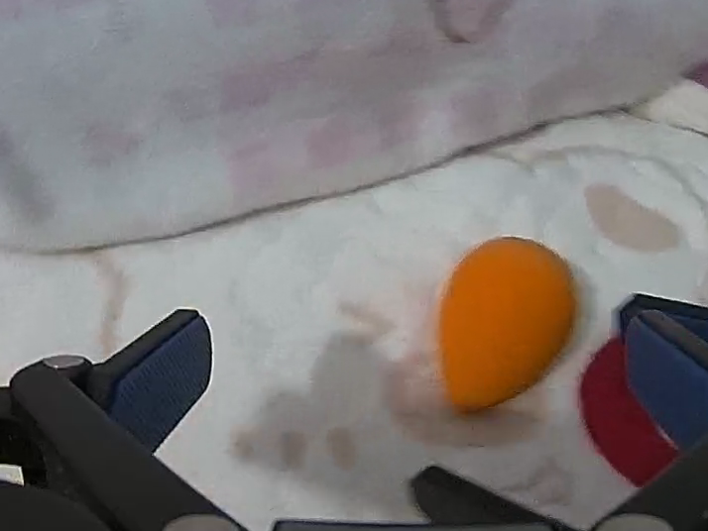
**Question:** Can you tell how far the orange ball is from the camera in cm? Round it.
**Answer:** 21 cm.

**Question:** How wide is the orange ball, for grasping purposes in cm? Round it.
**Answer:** 4 cm.

